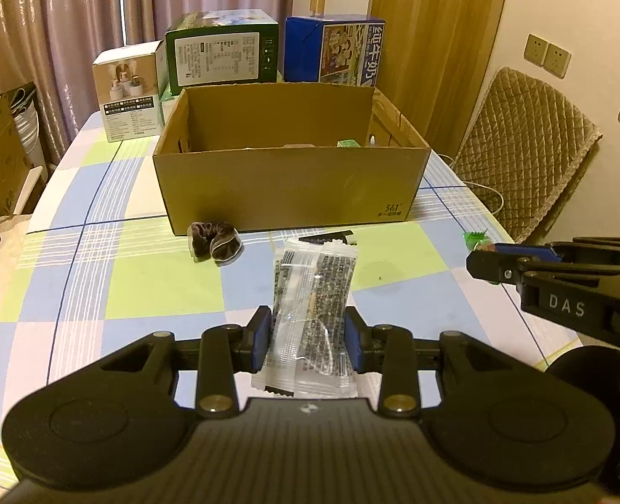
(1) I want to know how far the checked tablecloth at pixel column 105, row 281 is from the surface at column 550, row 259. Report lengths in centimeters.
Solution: 45.1cm.
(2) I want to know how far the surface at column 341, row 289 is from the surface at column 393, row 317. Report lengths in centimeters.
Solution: 21.6cm.
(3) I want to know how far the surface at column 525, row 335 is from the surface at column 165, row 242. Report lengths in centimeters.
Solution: 49.7cm.
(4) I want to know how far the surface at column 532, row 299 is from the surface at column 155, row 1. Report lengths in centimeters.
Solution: 165.8cm.
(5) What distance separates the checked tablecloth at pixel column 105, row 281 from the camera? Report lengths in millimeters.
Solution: 338mm.
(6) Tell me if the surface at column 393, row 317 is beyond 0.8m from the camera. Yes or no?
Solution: No.
